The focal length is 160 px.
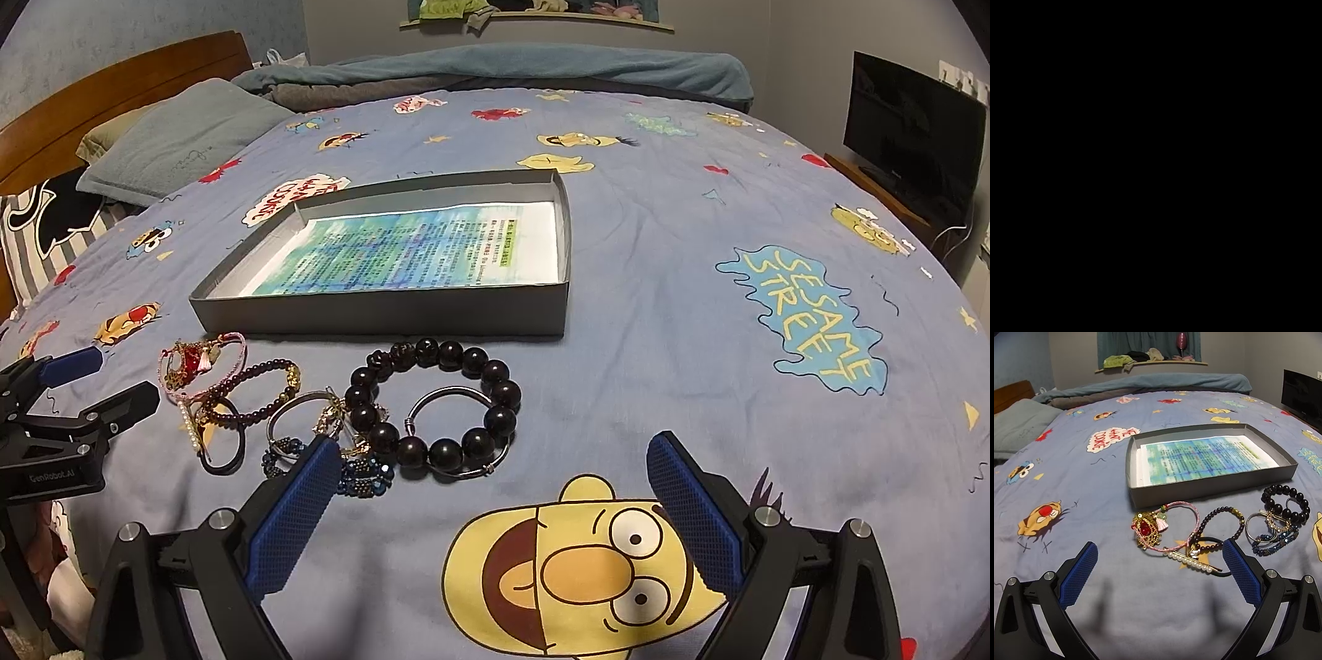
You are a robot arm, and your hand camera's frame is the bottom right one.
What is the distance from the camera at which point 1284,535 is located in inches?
5.73

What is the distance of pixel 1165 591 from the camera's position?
0.435 feet

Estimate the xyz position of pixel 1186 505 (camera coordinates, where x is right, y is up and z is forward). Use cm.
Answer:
(3.7, -1.3, 20.3)

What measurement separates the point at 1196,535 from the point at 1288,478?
21.4 centimetres

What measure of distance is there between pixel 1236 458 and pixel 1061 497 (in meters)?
0.342

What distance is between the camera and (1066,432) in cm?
50.5

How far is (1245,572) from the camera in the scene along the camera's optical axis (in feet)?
0.229

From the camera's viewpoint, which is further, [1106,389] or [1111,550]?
[1106,389]

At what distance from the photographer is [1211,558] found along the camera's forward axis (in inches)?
6.05

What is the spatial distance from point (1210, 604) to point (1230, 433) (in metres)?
0.366

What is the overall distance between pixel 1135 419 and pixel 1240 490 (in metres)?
0.448

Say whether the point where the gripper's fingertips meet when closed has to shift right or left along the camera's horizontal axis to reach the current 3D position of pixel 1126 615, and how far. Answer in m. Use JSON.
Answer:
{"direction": "left", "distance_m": 0.034}

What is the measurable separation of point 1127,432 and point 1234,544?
41.3 centimetres

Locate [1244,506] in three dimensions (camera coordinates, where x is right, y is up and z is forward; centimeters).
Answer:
(11.8, -1.4, 19.0)

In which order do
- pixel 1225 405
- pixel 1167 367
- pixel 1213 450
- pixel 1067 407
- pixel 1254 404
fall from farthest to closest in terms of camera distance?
pixel 1167 367 > pixel 1067 407 > pixel 1254 404 > pixel 1225 405 > pixel 1213 450

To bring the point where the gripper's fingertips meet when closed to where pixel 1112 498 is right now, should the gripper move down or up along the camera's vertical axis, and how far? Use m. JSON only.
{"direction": "up", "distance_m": 0.033}

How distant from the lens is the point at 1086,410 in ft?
2.412

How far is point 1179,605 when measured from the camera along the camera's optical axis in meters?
0.123

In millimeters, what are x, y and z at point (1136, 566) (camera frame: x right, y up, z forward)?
(-23, -75, 153)

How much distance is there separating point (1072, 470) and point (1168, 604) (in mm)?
314

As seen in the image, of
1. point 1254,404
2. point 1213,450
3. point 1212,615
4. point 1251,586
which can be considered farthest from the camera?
point 1254,404

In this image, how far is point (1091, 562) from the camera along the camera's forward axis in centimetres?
9.7

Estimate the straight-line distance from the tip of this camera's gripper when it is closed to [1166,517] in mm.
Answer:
66

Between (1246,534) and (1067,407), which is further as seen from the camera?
(1067,407)

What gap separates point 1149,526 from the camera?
0.595 ft

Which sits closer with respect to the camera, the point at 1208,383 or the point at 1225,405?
the point at 1225,405

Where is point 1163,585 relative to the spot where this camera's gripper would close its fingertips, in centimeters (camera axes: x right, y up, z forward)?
(0.3, -5.3, 0.7)
